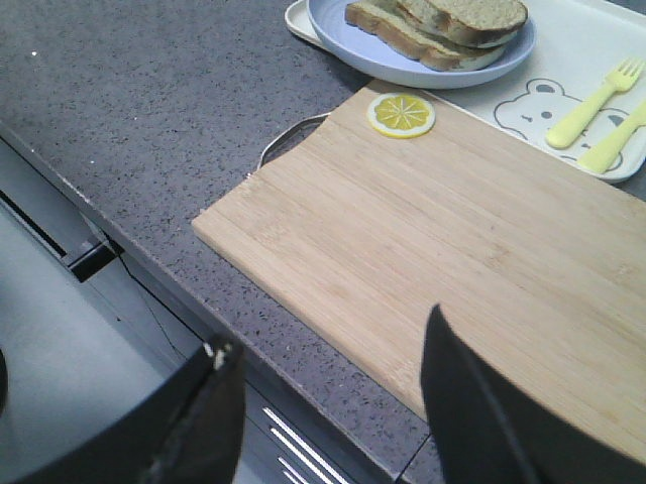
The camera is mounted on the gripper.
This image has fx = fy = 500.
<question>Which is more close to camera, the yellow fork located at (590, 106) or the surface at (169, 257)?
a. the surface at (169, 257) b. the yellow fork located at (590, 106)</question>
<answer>a</answer>
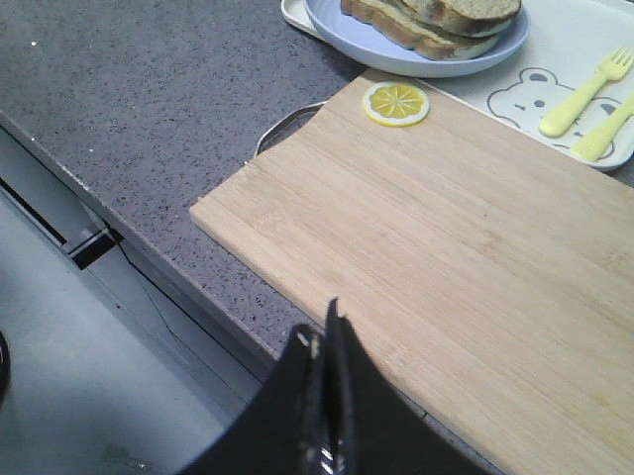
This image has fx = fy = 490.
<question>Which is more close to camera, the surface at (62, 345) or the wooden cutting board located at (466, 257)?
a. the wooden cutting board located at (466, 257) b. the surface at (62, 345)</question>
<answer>a</answer>
